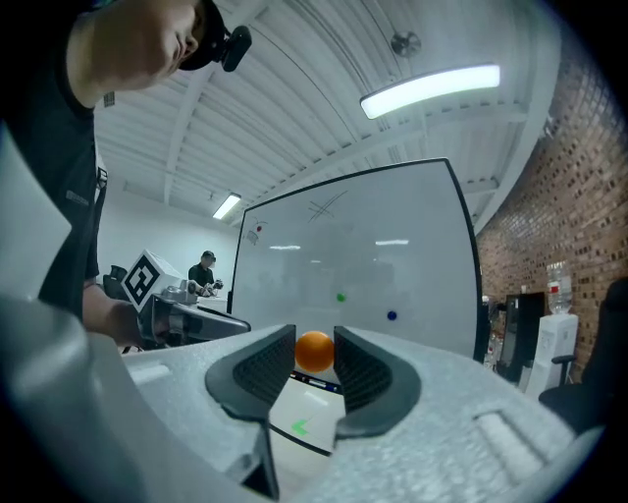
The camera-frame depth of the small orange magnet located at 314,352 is 9.6 centimeters.
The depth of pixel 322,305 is 55.6 centimeters.
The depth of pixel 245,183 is 243.9 centimeters.
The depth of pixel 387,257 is 48.5 centimeters.
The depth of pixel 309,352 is 9.7 centimeters.
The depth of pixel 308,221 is 68.6 centimeters.
